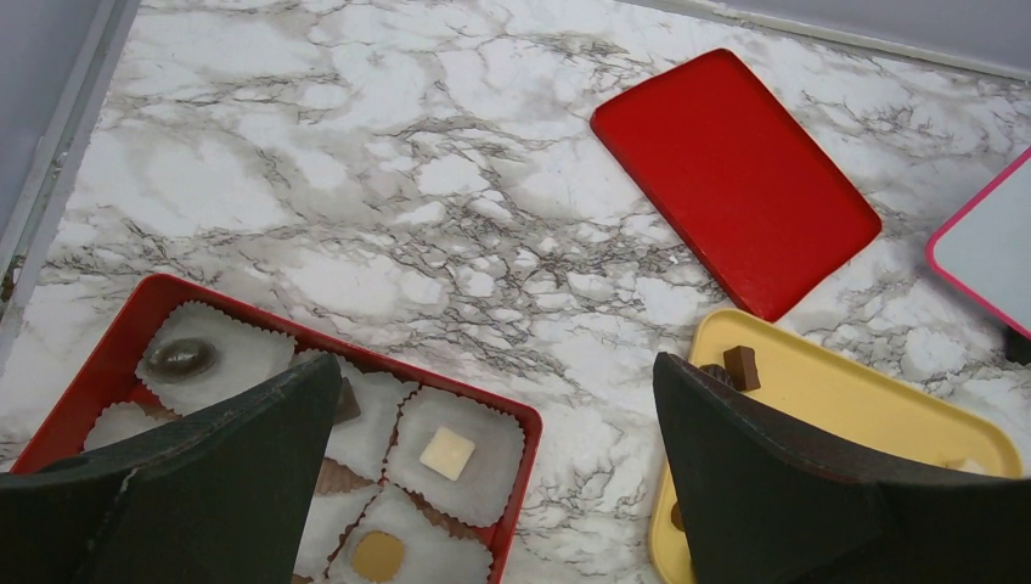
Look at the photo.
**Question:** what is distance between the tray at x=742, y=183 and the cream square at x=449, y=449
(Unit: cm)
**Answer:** about 36.7 cm

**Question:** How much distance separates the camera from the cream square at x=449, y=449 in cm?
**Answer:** about 33.8 cm

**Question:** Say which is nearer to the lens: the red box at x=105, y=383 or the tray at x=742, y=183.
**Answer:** the red box

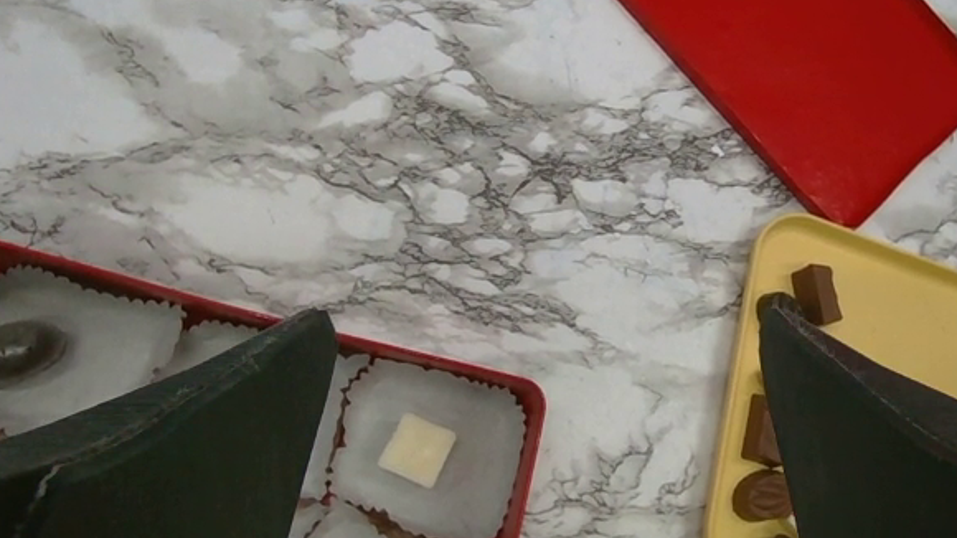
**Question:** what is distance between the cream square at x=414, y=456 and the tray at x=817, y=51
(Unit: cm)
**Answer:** about 37.0 cm

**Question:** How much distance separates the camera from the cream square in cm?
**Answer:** about 32.6 cm

